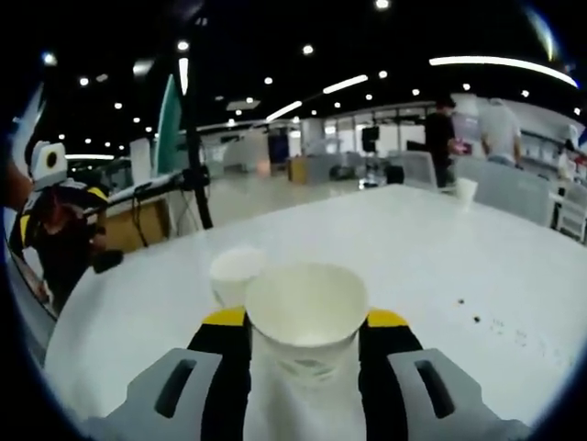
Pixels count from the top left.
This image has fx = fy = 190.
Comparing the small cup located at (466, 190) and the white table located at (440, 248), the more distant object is the small cup.
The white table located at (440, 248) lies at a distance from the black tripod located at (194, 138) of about 0.665 meters.
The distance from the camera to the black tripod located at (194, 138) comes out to 0.470 meters.
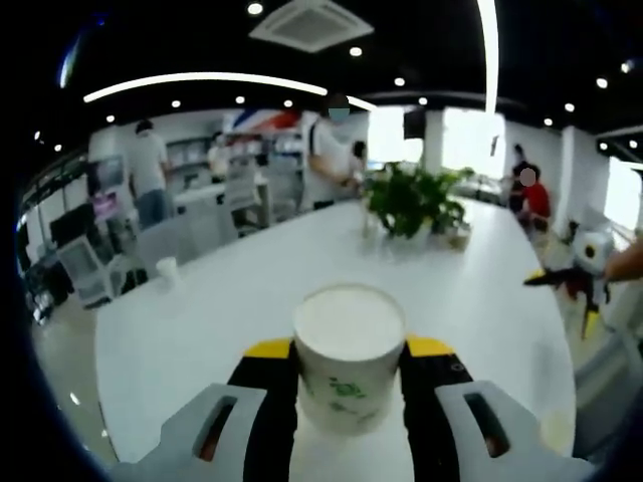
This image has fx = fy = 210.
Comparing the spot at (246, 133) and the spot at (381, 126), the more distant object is the spot at (381, 126).
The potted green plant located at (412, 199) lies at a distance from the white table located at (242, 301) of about 0.577 meters.
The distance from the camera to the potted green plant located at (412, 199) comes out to 0.641 meters.
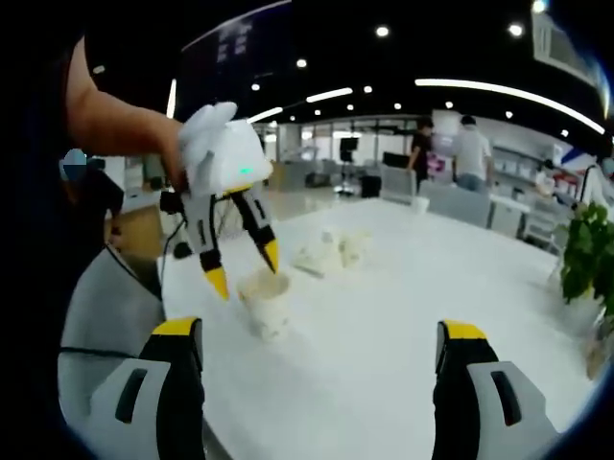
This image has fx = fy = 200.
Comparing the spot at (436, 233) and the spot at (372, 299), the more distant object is the spot at (436, 233).
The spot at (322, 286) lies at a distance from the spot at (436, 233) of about 0.568 meters.
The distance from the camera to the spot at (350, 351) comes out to 0.267 meters.
